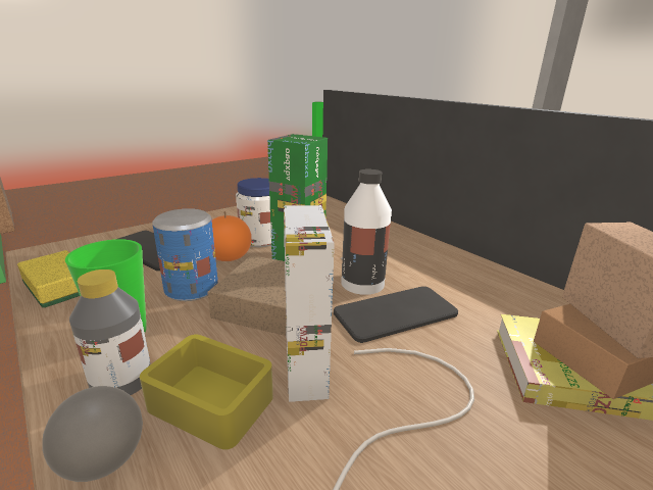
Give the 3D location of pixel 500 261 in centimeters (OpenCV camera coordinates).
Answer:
(30.8, 3.0, 69.7)

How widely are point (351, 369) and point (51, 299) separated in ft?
1.321

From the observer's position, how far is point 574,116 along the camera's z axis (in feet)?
1.815

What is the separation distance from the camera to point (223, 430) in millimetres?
322

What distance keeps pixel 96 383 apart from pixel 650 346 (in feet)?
1.644

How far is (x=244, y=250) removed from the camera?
2.067 ft

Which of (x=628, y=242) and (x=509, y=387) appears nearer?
(x=628, y=242)

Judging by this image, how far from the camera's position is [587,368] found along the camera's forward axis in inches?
14.91

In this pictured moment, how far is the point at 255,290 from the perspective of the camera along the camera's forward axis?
1.606ft

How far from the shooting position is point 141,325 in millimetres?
382

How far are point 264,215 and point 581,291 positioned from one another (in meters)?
0.465

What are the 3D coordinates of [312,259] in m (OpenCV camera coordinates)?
(-0.011, 0.012, 0.319)

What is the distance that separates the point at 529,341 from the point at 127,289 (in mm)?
442

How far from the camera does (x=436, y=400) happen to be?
0.386 metres

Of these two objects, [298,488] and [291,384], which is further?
[291,384]

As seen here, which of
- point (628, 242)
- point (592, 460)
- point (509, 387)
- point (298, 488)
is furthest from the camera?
point (509, 387)

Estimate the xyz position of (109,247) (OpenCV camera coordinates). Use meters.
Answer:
(-0.252, 0.003, 0.459)

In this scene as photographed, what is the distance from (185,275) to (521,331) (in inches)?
16.45

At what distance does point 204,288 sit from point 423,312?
0.295 metres

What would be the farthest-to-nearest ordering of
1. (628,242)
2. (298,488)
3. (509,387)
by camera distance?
(509,387) > (628,242) > (298,488)

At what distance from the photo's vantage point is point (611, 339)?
37.5 centimetres

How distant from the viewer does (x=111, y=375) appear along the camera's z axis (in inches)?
14.37
